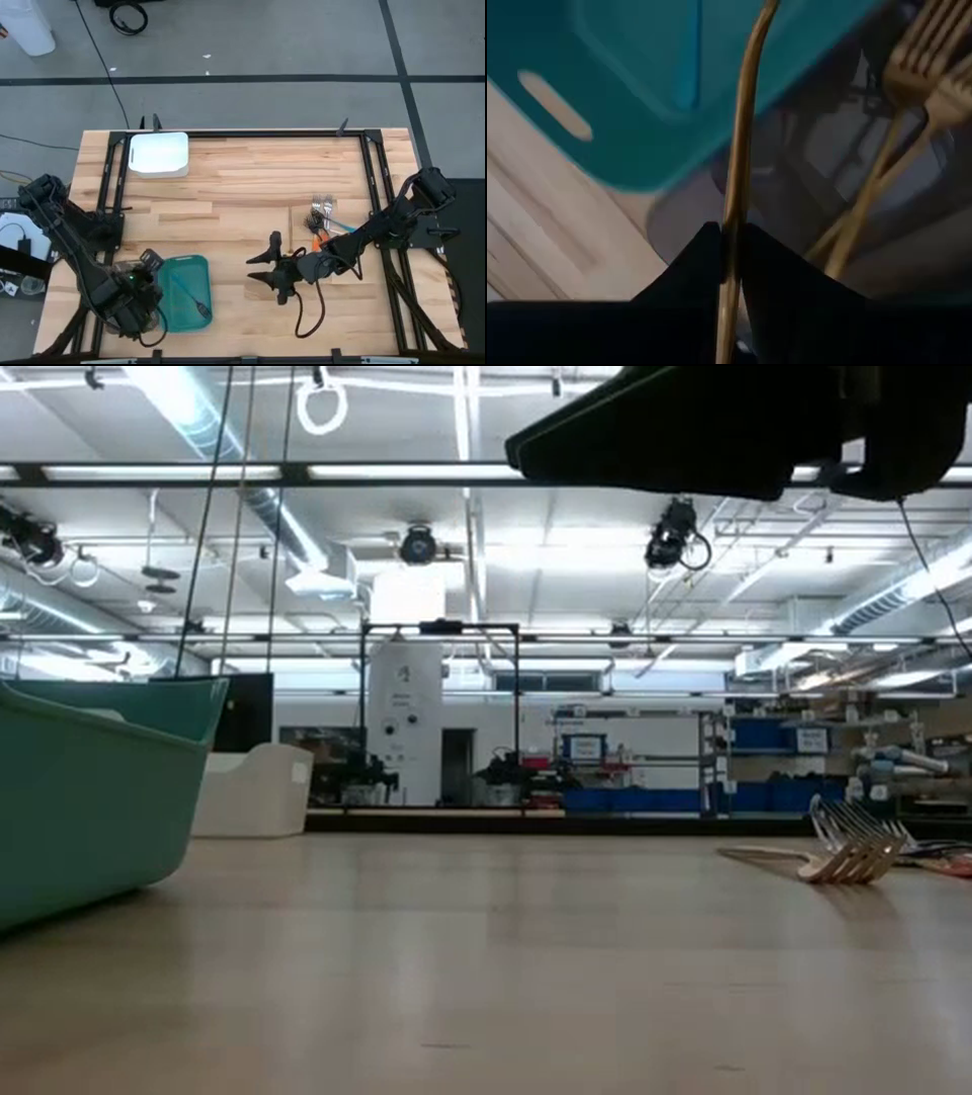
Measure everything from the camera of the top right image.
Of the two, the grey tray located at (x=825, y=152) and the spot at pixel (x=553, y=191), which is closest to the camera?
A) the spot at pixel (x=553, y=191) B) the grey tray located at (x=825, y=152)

B) the grey tray located at (x=825, y=152)

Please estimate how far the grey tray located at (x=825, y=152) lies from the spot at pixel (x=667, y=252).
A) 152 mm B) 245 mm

A) 152 mm

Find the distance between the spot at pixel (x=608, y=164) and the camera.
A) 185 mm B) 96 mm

A) 185 mm

